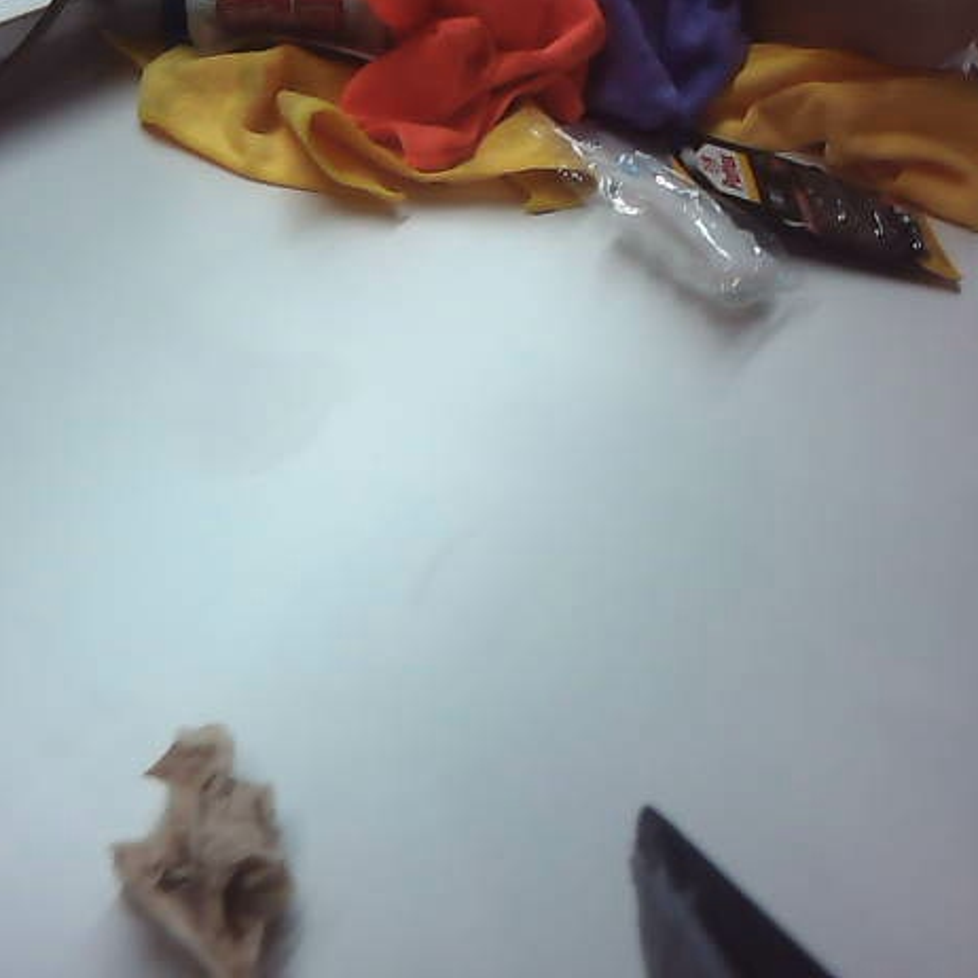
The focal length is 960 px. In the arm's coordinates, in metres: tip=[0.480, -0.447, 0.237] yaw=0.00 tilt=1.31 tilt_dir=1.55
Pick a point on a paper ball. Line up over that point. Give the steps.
Paper ball: at (206, 860)
Spot straight below the gripper: below the image
Offset right in the image: about -0.013 m
Offset up in the image: about 0.065 m
Image right, in the arm's axes = (cos(yaw), sin(yaw)) = (cos(0.00), sin(0.00)) = (1.000, 0.000)
Image up, in the arm's axes = (-sin(yaw), cos(yaw)) = (0.000, 1.000)
Move = offset right * image right + offset up * image up = -0.013 * (1.000, 0.000) + 0.065 * (0.000, 1.000) = (-0.013, 0.065) m
Target = tip + move = (0.480, -0.447) + (-0.013, 0.065) = (0.467, -0.382) m
Distance to move = sqrt((-0.013)^2 + 0.065^2) = 0.066 m
Lined up to begin with (within 0.02 m)? 0.066 >= 0.02, so no
